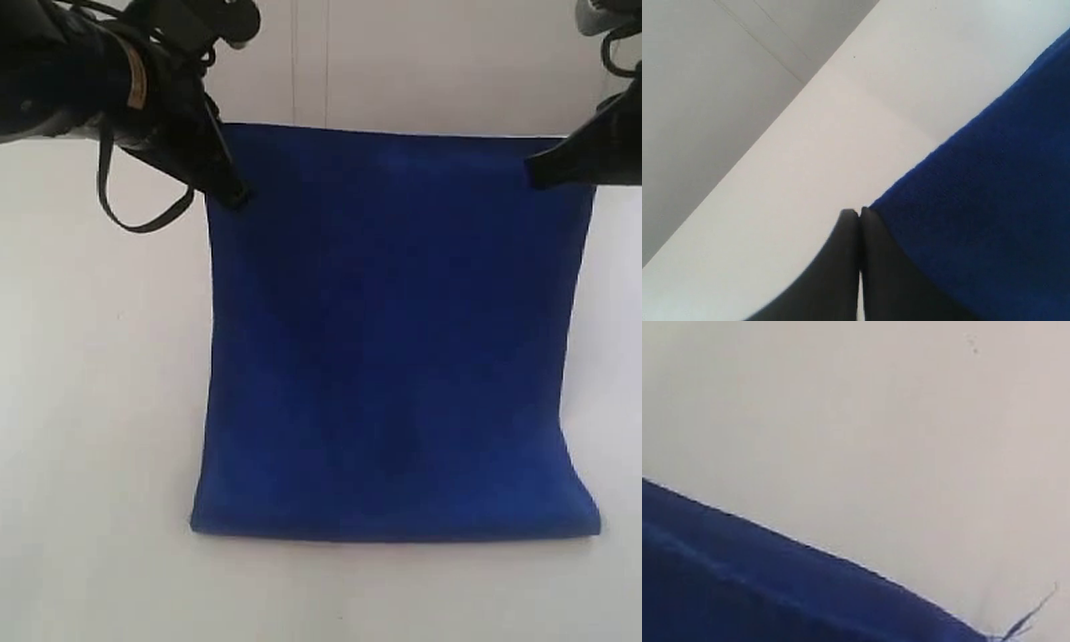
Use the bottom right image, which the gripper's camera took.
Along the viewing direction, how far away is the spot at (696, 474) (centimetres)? 40.4
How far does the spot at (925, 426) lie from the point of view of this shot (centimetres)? 43.0
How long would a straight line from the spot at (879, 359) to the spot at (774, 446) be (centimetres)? 8.1
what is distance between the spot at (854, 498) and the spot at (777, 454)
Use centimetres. 4.4
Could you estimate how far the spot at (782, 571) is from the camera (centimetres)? 37.1
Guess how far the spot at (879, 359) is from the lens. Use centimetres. 45.4
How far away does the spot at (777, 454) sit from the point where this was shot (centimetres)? 41.3
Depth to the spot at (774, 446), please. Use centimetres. 41.6
